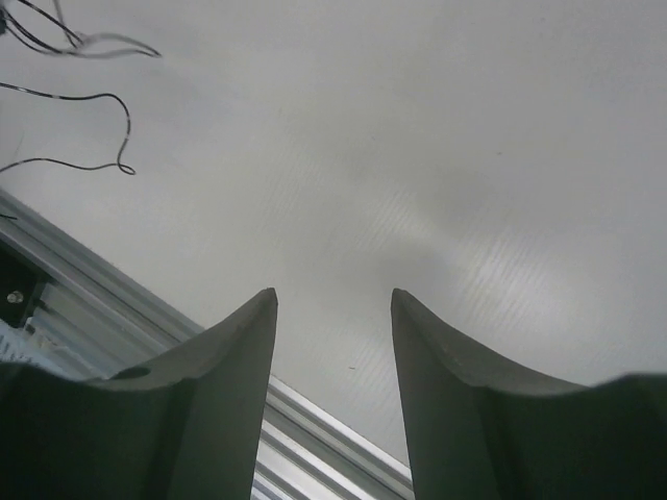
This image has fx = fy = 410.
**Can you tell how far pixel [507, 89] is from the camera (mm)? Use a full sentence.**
Measured from the camera, pixel [507, 89] is 323 millimetres away.

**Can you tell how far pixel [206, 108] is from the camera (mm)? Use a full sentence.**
Measured from the camera, pixel [206, 108] is 376 millimetres away.

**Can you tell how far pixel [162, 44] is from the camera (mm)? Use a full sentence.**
Measured from the camera, pixel [162, 44] is 383 millimetres away.

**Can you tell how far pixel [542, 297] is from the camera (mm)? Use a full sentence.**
Measured from the camera, pixel [542, 297] is 322 millimetres away.

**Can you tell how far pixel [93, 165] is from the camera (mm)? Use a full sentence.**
Measured from the camera, pixel [93, 165] is 404 millimetres away.

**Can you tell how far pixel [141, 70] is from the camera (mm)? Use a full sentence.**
Measured from the camera, pixel [141, 70] is 389 millimetres away.

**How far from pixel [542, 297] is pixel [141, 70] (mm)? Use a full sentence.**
The real-world distance between pixel [141, 70] and pixel [542, 297] is approximately 414 millimetres.

